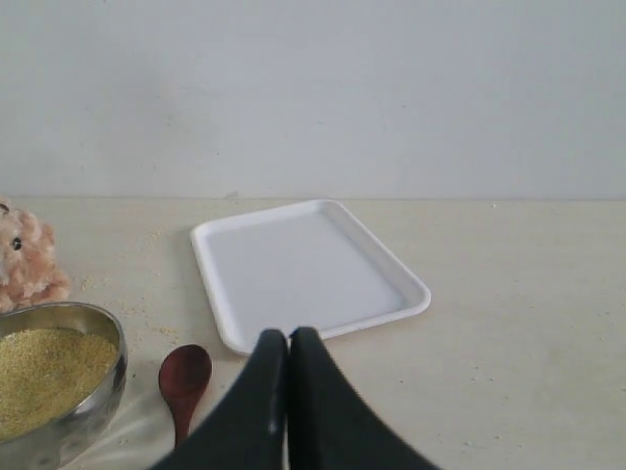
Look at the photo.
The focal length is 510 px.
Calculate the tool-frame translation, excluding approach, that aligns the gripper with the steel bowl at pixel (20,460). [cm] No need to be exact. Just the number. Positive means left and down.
15, 16
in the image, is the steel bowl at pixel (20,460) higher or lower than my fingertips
lower
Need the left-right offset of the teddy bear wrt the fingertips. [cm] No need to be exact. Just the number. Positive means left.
23
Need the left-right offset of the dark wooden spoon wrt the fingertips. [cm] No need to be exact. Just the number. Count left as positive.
8
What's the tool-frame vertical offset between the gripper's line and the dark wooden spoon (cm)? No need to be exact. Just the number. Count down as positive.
18
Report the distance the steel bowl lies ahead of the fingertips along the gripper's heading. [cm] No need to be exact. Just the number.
13
